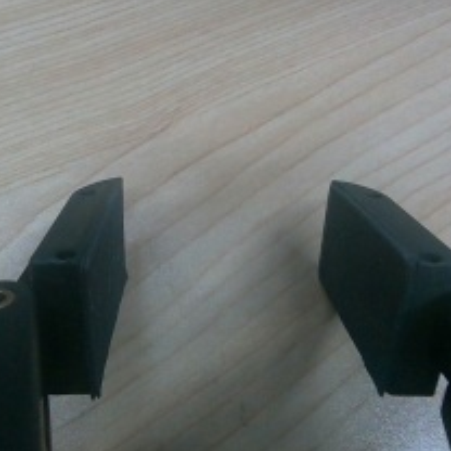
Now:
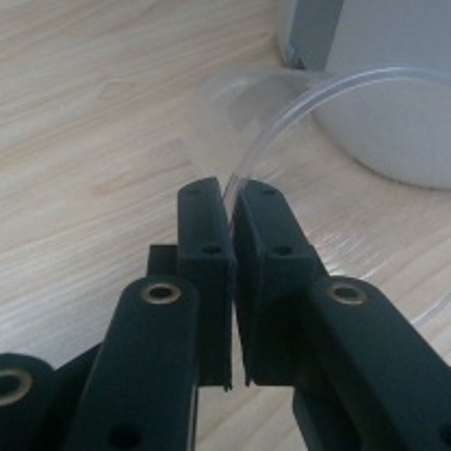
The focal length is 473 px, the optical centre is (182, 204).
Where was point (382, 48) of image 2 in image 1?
out of view
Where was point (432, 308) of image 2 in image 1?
out of view
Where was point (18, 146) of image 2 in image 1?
out of view
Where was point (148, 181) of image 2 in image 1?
out of view
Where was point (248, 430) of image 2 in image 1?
[244, 161]
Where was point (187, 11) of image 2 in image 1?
out of view
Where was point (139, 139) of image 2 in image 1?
out of view
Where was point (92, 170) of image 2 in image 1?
out of view
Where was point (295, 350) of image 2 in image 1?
on the gripper
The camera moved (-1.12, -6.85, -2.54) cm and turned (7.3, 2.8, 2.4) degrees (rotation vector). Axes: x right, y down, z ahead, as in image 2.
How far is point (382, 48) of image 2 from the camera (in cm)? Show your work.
Same point in image 1: out of view, so can't triangulate
Depth ≈ 17.8 cm
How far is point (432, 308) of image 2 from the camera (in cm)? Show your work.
Same point in image 1: out of view, so can't triangulate
Depth ≈ 17.7 cm
